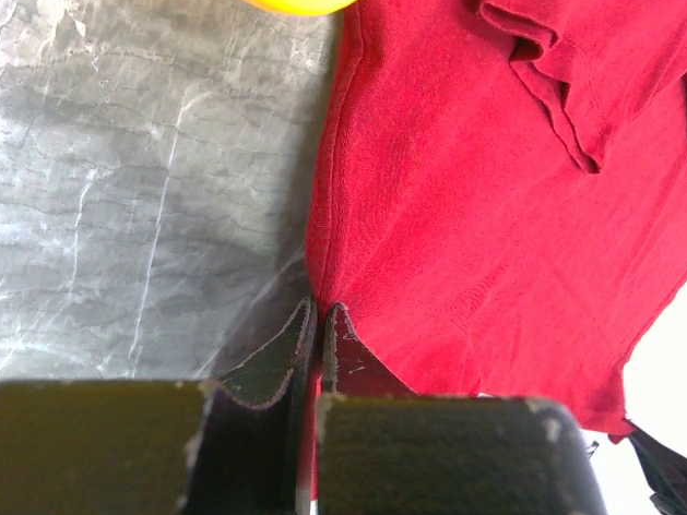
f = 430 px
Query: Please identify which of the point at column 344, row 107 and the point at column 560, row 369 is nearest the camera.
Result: The point at column 344, row 107
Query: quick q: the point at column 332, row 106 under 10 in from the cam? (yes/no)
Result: Yes
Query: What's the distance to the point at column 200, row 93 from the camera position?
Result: 5.2 in
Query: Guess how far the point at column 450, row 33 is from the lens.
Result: 6.4 in
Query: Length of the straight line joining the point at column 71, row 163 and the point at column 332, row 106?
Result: 3.4 in
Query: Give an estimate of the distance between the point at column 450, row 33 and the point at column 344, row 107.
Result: 2.1 in
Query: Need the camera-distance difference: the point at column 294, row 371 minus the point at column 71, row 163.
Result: -1.4 in
